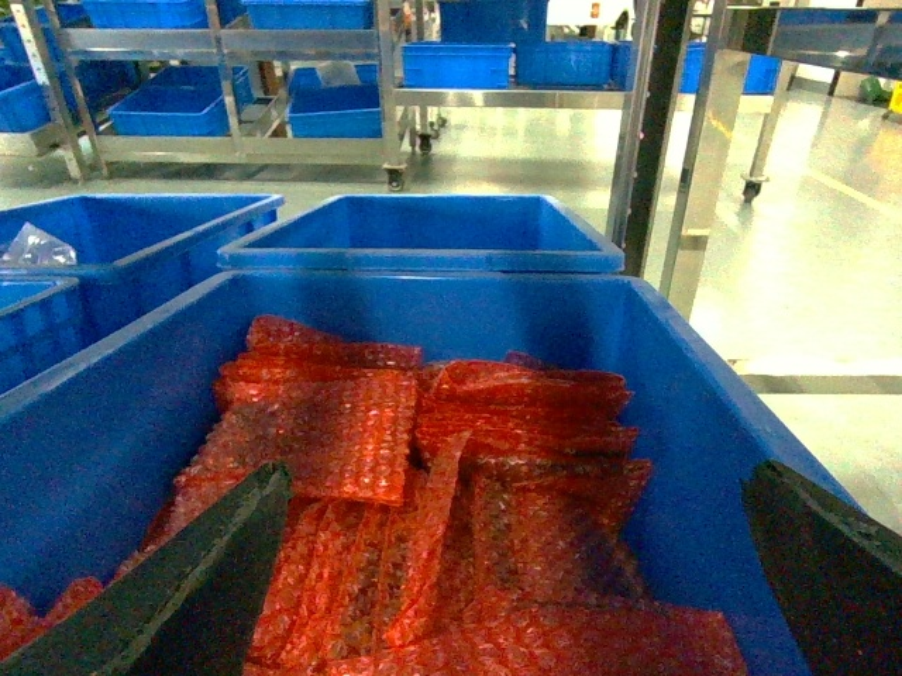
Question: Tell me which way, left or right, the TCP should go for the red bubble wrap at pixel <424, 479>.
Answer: left

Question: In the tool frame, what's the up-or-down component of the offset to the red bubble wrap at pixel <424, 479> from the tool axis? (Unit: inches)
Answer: 6.7in down

